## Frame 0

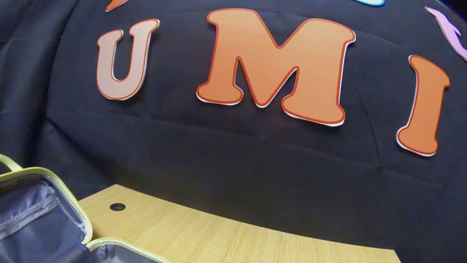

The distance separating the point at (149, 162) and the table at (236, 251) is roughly 0.395 m.
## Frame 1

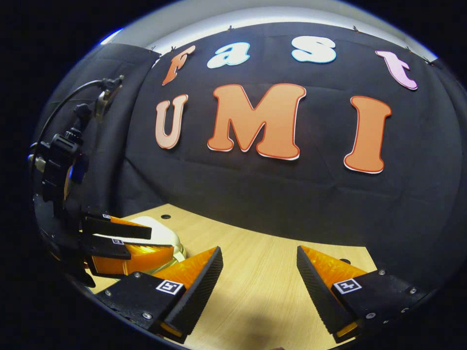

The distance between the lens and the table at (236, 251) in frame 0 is 0.452 m.
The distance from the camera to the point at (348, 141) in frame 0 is 0.460 m.
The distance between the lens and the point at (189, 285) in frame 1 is 0.075 m.
